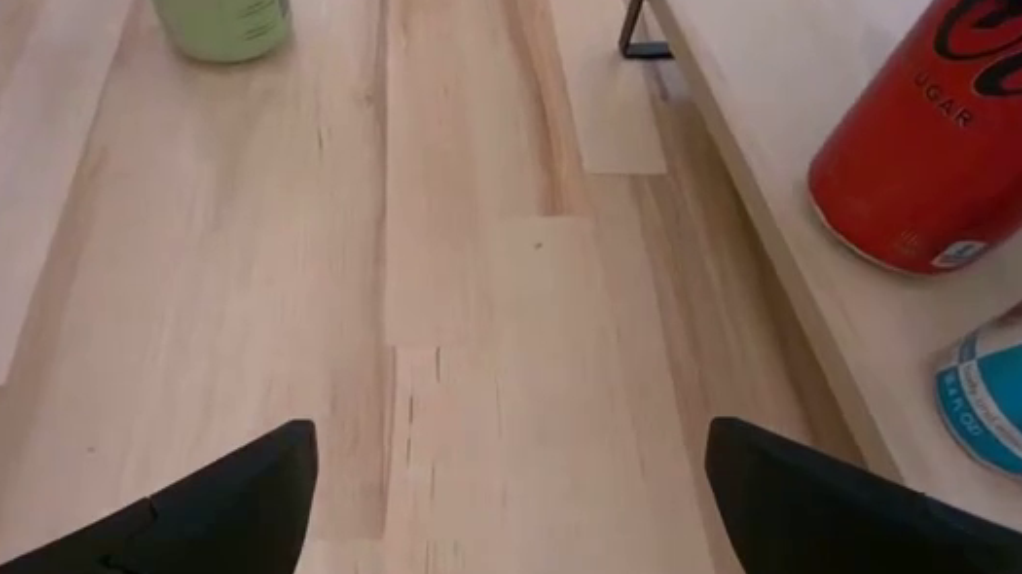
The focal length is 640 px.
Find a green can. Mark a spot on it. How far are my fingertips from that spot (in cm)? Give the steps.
Where the fingertips would meet: at (523, 441), depth ≈ 10.9 cm
Green can: at (224, 16), depth ≈ 29.3 cm
Ahead = object depth − fingertip depth = 29.3 − 10.9 = 18.4 cm
Right of the fingertips ≈ -12.1 cm
Down from the fingertips ≈ -16.6 cm
Distance = √(ahead² + right² + down²) = √(18.4² + (-12.1)² + (-16.6)²) = 27.6 cm
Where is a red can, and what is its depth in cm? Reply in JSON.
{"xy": [952, 154], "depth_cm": 17.9}
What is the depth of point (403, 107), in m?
0.311
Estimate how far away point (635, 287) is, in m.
0.266
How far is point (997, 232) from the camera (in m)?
0.192
